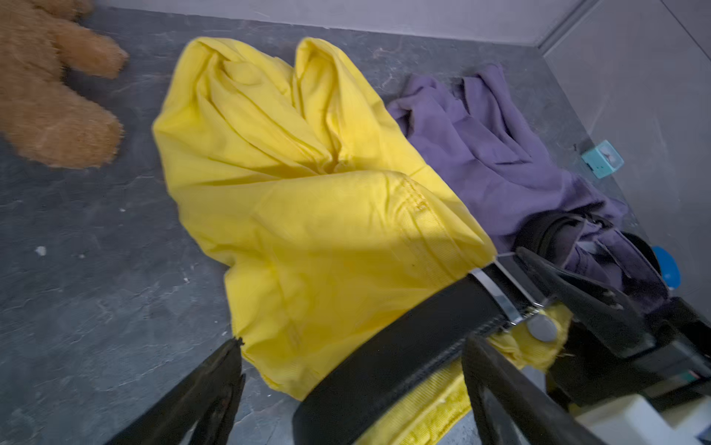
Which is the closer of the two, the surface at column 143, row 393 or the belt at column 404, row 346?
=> The belt at column 404, row 346 is nearer.
